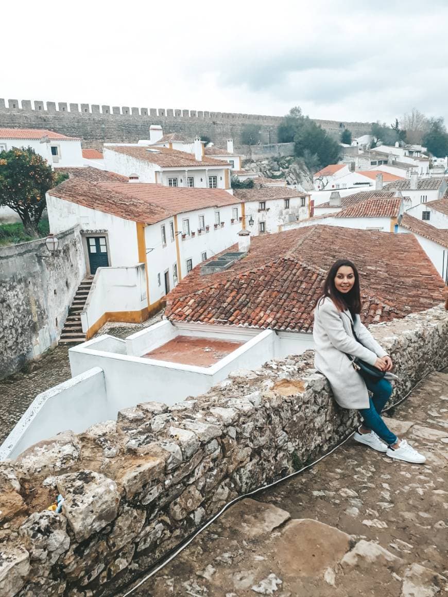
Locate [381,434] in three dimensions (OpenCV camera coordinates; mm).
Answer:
(1186, 1020, 3377)

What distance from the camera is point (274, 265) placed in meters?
10.6

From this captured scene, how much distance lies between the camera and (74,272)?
17.5m

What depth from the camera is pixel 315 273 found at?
9805mm

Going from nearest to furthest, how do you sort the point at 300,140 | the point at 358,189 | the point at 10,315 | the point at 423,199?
the point at 10,315 → the point at 423,199 → the point at 358,189 → the point at 300,140

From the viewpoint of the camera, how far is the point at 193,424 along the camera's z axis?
8.39ft

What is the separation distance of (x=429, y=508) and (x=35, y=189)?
21.8 meters

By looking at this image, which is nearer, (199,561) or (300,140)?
(199,561)

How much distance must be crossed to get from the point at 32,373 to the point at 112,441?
465 inches

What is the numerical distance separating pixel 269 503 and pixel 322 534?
481mm

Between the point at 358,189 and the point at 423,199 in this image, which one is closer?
the point at 423,199

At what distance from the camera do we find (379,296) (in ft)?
29.3

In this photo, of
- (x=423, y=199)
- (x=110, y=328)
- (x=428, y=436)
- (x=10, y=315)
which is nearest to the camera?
(x=428, y=436)

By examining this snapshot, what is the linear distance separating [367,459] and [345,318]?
1.10 metres

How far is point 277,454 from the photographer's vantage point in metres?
3.03

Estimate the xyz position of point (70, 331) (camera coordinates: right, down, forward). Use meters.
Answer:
(-5.50, 1.17, 16.06)

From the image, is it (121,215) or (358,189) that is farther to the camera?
(358,189)

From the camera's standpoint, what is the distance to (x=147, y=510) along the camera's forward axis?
2.13m

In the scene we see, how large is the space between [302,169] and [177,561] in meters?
58.0

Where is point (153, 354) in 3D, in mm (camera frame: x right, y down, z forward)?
(-1396, 1112, 8859)

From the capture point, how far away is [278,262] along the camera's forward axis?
10719 millimetres

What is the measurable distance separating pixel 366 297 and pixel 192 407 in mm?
6593

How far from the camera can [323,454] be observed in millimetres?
3461
